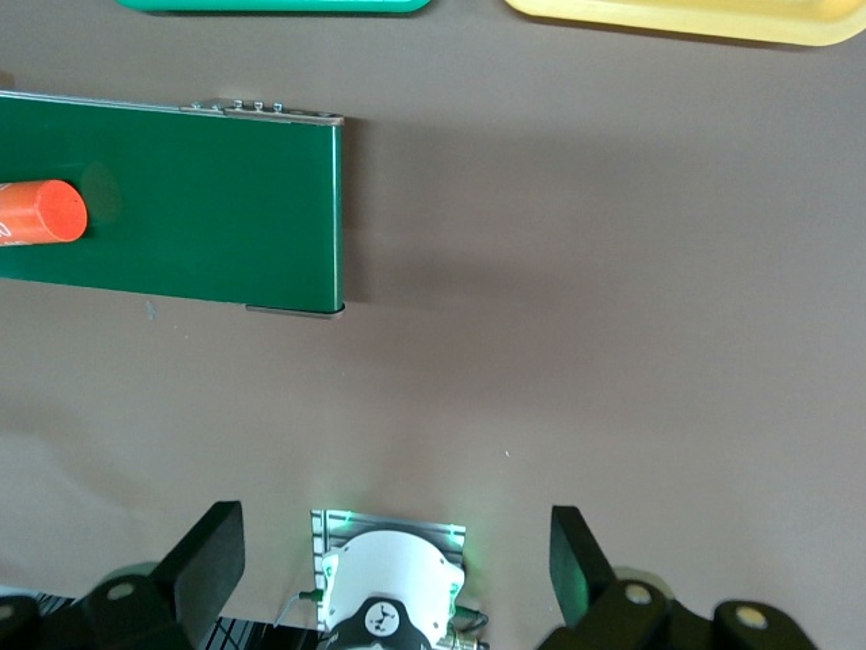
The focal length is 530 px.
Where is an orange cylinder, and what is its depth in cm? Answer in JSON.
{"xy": [41, 210], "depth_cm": 37.2}
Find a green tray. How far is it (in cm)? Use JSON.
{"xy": [211, 197], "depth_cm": 39.7}
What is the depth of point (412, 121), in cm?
42.5
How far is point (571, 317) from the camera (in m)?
0.50
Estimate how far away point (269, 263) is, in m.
0.42
